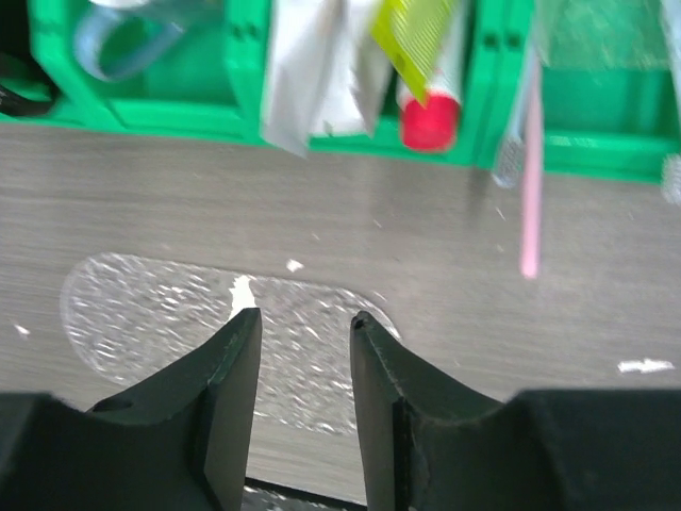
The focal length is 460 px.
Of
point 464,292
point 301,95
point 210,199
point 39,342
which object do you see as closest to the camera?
point 301,95

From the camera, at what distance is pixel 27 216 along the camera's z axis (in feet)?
1.24

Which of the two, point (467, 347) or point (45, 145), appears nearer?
point (467, 347)

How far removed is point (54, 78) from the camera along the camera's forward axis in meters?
0.27

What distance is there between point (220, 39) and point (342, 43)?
0.12 meters

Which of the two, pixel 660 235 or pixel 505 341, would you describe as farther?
pixel 505 341

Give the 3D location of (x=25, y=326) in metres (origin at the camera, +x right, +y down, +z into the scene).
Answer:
(-0.292, 0.066, 0.405)

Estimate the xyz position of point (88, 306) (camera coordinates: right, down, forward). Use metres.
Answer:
(-0.218, 0.044, 0.383)

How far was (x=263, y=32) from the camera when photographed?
0.734ft

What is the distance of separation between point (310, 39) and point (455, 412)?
198 mm

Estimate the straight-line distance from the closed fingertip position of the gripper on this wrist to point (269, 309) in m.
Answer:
0.20

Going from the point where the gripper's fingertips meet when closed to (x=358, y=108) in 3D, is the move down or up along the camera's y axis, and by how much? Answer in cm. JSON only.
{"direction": "up", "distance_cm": 9.4}

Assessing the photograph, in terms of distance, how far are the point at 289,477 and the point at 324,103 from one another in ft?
0.98

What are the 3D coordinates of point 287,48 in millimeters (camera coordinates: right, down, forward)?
(-26, -99, 221)

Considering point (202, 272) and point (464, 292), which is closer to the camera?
point (464, 292)

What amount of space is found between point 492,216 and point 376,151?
8.7cm

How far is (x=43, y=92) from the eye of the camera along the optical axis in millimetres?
280

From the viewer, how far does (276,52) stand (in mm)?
222

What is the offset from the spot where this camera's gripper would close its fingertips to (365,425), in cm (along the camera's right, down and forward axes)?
(1.9, 2.2, -3.5)

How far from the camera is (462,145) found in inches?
9.67

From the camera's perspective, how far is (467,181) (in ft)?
0.97

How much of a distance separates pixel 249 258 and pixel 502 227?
176mm

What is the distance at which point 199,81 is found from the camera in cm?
31.5

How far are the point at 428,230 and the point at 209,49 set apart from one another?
0.19 metres

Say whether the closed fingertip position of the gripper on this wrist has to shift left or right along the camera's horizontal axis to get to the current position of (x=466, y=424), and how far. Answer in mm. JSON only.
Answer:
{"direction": "right", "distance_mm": 24}

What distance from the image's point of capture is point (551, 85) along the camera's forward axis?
0.27 metres

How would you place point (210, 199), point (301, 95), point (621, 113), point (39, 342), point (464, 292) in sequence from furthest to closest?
1. point (39, 342)
2. point (210, 199)
3. point (464, 292)
4. point (621, 113)
5. point (301, 95)
